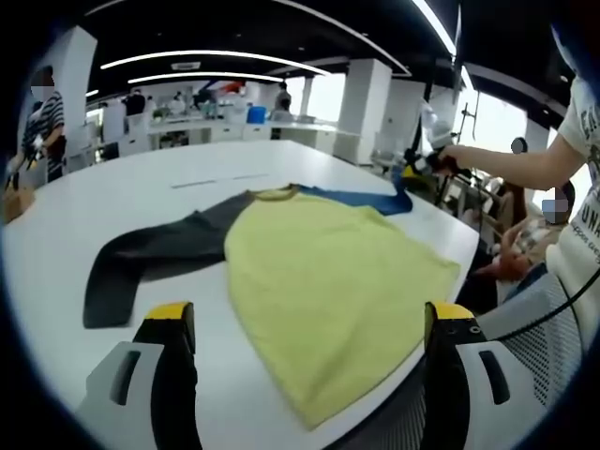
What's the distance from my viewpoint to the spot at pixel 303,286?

It's roughly 0.24 meters from the lens.

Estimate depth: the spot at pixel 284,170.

0.65 meters, roughly.

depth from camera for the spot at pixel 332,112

Looks like 4.46 meters.

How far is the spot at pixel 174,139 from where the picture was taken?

Estimated at 3.41 meters.

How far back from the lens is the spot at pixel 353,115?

The camera is 3.59 meters from the spot at pixel 353,115.

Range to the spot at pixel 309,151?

Somewhere near 0.98 meters.

